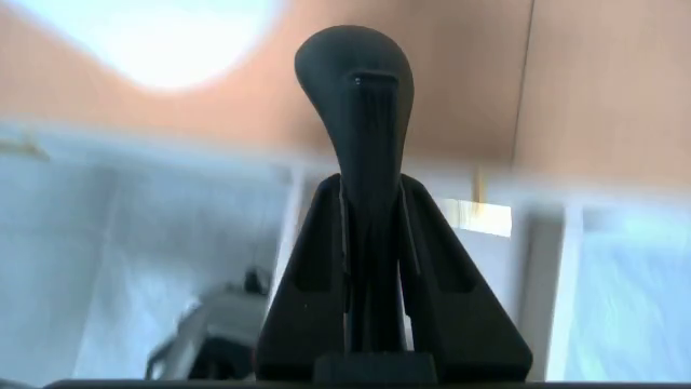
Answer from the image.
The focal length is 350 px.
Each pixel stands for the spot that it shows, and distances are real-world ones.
- point (x=604, y=47) to point (x=615, y=137) straight line: 0.048 m
- point (x=448, y=78) z distance from camera: 0.194 m
- depth at point (x=287, y=35): 0.216 m
- dist point (x=664, y=122) to point (x=448, y=78): 0.103 m
- depth at point (x=663, y=77): 0.167 m
- range point (x=462, y=52) to point (x=287, y=35): 0.105 m
